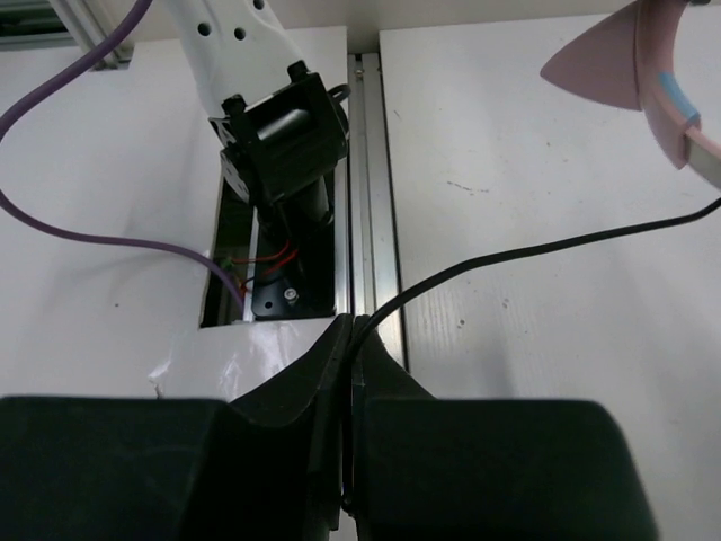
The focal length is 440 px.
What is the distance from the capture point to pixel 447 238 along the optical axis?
1.302ft

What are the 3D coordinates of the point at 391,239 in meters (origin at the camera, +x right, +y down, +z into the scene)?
(0.019, -0.025, 0.404)

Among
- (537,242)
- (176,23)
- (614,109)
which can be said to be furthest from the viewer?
(614,109)

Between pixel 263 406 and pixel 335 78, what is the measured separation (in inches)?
19.42

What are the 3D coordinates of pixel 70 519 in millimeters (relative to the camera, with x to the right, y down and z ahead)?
(-20, 16, 29)

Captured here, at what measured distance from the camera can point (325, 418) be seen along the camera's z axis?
1.54 inches

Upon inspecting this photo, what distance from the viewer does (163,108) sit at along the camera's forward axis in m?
0.497

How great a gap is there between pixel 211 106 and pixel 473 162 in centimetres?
26.0

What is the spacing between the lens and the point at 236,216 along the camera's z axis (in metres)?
0.418

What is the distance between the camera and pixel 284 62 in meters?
0.270

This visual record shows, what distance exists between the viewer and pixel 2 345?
36.6 centimetres

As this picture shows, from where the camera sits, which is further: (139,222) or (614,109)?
(614,109)

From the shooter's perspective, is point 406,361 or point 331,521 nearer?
point 331,521

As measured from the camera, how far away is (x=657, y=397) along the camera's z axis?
12.54 inches

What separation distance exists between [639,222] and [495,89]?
0.211 metres

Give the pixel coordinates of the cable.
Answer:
(541, 249)

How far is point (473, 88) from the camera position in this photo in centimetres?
49.3

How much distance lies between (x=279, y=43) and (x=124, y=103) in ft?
1.107
